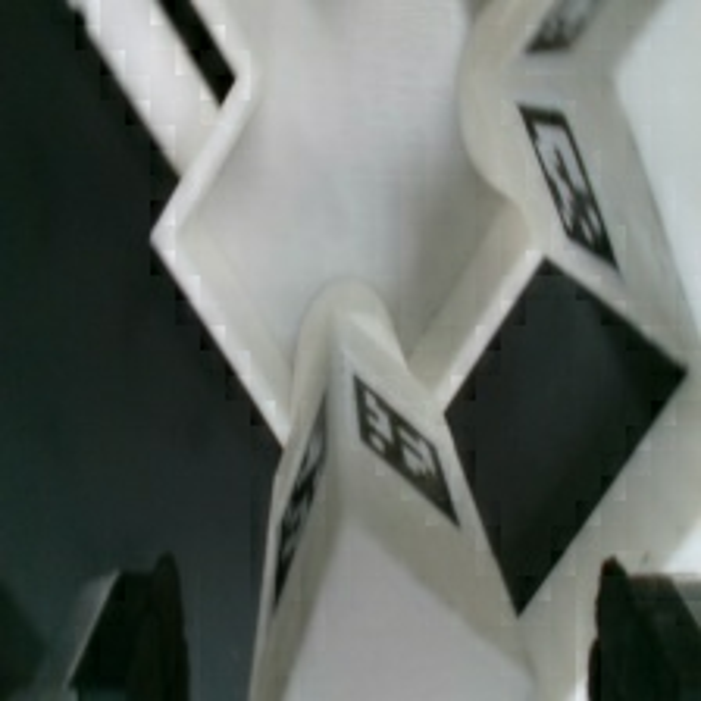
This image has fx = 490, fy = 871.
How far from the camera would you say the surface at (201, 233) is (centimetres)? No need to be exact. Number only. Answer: 14
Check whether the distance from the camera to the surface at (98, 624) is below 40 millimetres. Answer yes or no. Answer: no
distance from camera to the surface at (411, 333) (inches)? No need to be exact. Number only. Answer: 6
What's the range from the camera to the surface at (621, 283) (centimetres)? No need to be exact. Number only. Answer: 9
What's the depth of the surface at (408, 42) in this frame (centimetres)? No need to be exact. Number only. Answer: 14
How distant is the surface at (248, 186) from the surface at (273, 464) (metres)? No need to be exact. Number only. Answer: 0.05
